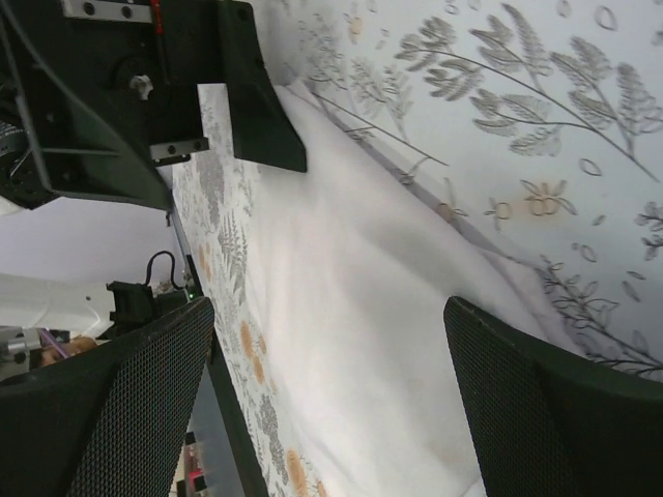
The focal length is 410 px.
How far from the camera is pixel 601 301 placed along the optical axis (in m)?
0.111

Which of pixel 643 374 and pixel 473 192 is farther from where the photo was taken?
pixel 473 192

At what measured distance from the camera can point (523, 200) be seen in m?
0.129

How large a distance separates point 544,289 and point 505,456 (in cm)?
5.3

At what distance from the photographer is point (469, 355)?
12.3cm

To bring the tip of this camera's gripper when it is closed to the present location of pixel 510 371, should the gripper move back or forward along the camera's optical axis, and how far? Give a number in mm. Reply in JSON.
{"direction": "back", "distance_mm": 54}

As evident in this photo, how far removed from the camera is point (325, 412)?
0.751 ft

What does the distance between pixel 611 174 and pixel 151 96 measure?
25.3 centimetres

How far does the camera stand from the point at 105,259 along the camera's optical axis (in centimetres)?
86.6

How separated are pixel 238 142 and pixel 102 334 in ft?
1.451

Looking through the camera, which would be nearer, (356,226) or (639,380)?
(639,380)

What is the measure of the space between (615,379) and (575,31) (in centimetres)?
9.1

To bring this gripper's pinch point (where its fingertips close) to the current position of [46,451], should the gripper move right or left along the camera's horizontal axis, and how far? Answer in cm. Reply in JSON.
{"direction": "left", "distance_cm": 4.3}

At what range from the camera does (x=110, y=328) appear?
0.582 meters

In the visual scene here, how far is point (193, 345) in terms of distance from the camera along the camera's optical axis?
0.126m

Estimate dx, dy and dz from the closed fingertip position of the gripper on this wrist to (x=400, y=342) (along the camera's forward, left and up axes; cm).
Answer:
(2.6, -3.1, -1.9)

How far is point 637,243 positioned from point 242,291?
373 millimetres

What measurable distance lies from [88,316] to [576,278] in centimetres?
59.1

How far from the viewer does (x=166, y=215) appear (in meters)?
0.869

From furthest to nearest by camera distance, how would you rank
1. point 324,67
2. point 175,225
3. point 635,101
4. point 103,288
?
point 175,225
point 103,288
point 324,67
point 635,101

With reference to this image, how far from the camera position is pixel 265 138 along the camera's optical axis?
26.1cm

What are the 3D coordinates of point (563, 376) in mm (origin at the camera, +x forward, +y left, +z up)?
(78, -45, -24)

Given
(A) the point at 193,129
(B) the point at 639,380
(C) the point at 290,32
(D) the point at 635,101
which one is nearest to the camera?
(B) the point at 639,380

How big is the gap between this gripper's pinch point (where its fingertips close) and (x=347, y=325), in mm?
59

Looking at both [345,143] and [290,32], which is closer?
[345,143]

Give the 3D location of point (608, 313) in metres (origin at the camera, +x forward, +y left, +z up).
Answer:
(0.110, -0.075, -0.016)

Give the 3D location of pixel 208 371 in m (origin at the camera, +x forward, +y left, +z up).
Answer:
(0.673, 0.204, -0.196)
